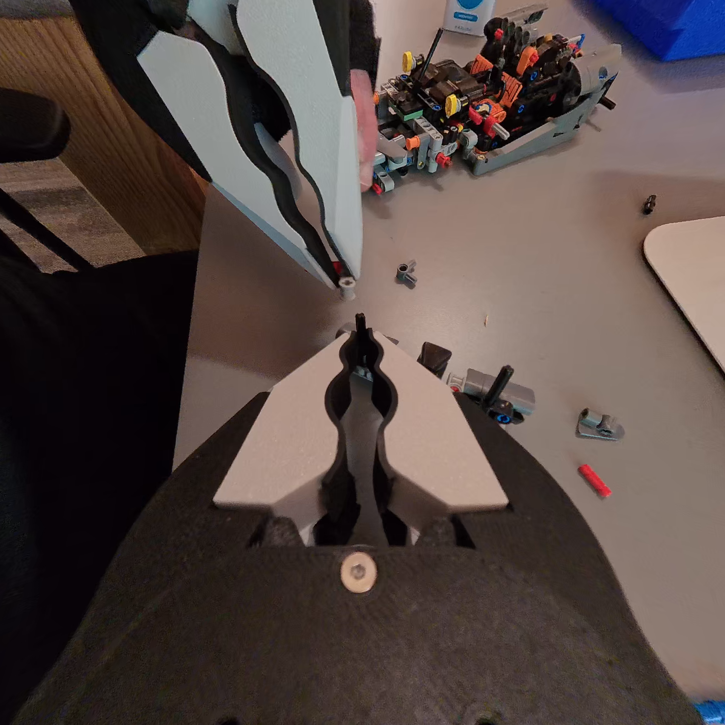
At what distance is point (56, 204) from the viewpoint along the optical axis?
1.358m

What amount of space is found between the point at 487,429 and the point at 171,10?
16.6cm

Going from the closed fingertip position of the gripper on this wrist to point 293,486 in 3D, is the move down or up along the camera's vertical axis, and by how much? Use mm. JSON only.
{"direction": "down", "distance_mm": 42}

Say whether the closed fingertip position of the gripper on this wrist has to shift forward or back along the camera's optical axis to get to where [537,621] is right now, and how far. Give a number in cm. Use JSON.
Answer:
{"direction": "back", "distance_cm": 10.8}

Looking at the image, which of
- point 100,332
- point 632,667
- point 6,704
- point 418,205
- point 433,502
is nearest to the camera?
point 632,667

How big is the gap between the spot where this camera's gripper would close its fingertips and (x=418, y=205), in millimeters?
138

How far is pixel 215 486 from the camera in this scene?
0.067 m

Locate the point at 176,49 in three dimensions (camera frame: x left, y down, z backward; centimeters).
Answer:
(6.2, -10.5, -10.2)

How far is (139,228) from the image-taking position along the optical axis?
0.566 m

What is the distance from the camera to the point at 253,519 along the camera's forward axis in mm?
60

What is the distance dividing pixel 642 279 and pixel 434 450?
219mm

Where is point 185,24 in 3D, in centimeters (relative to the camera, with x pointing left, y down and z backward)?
(6.3, -12.1, -10.9)

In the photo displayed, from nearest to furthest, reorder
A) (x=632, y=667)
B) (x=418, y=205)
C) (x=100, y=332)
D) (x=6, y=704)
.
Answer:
(x=632, y=667), (x=6, y=704), (x=100, y=332), (x=418, y=205)

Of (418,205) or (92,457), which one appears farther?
(418,205)

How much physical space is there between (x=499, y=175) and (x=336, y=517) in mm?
272

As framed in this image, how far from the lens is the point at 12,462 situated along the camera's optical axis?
11.8 centimetres

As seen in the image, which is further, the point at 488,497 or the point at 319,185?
the point at 319,185

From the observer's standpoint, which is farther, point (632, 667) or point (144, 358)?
point (144, 358)

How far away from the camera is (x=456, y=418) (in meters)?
0.085

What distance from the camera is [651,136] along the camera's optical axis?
25.7 cm

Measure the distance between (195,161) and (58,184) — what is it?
201.8 cm

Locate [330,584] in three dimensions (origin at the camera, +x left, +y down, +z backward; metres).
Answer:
(0.005, 0.035, -0.048)

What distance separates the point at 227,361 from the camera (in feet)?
0.598

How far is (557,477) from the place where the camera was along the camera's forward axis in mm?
152

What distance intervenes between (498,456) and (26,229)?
0.849 metres

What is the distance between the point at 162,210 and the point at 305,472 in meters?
0.651

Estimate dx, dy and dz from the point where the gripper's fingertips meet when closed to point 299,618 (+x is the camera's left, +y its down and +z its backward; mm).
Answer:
(10, 52, 108)
